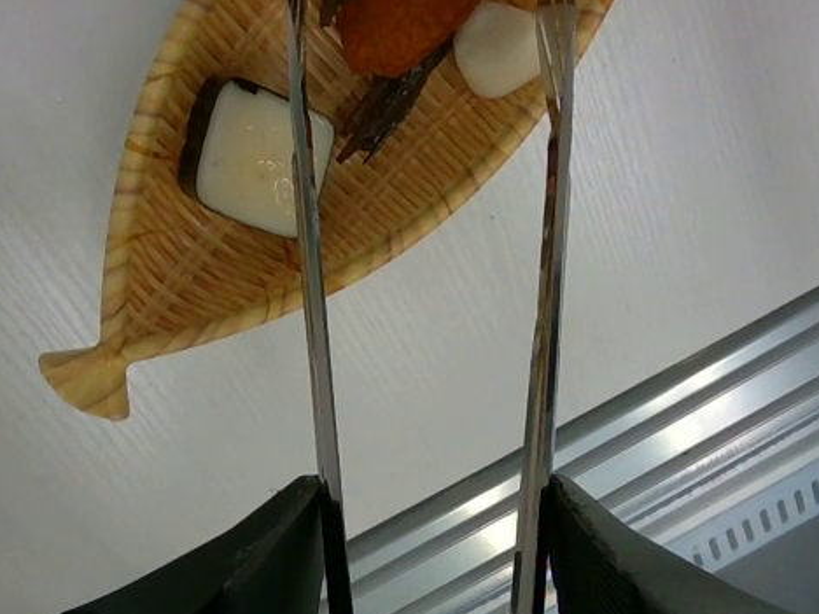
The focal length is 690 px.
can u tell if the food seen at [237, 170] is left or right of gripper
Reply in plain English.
To bring the tool in line with the food seen at [237, 170], nudge it left.
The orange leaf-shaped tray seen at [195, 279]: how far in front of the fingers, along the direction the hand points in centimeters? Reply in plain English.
Ignoring sideways offset, the orange leaf-shaped tray is ahead of the fingertips along the approach axis by 10.6 cm.
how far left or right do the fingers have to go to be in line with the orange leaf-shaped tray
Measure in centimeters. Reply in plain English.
The lateral shift required before the jaws line up with the orange leaf-shaped tray is 8.4 cm to the left.
